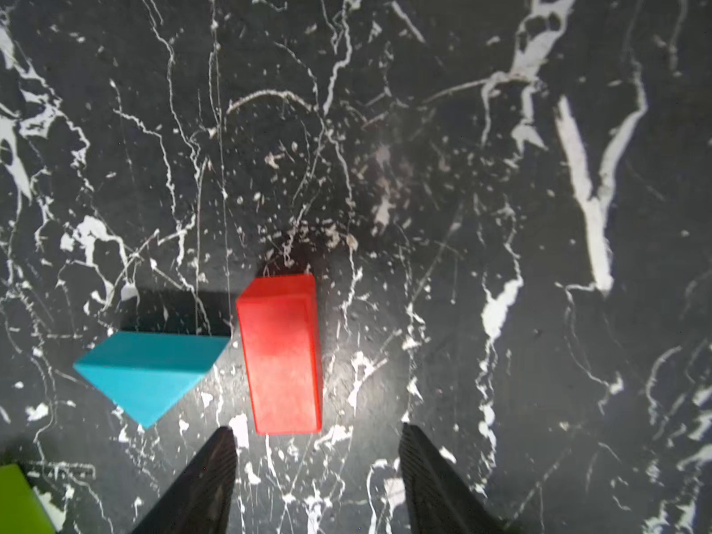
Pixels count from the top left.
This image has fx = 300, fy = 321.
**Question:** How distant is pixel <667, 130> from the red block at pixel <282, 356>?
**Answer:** 17.5 centimetres

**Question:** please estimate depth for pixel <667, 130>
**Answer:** 13.7 centimetres

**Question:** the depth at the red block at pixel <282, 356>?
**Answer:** 11.5 centimetres

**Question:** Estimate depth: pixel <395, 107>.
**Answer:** 12.6 centimetres

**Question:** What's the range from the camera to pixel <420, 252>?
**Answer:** 14.0 centimetres

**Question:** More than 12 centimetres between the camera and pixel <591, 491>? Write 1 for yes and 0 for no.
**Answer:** 1

